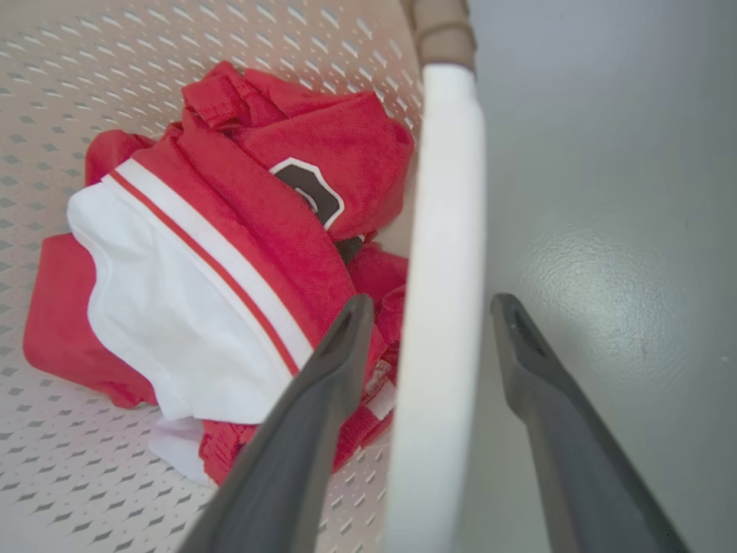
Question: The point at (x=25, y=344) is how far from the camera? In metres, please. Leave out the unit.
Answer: 0.217

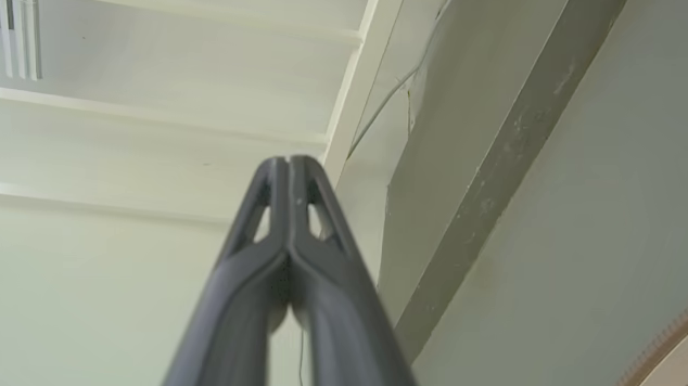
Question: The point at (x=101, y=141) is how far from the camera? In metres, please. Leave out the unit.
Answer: 0.942

